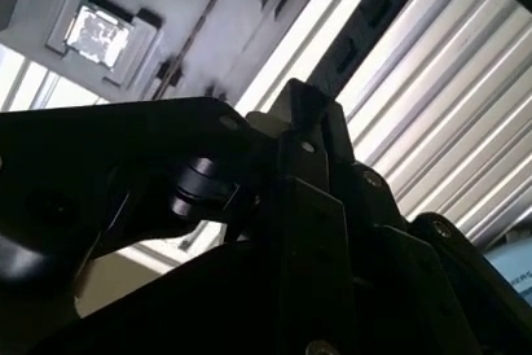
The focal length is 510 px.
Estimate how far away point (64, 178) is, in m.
0.08
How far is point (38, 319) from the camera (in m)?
0.07
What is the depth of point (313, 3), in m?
0.34
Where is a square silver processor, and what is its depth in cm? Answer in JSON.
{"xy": [97, 35], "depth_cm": 33.1}
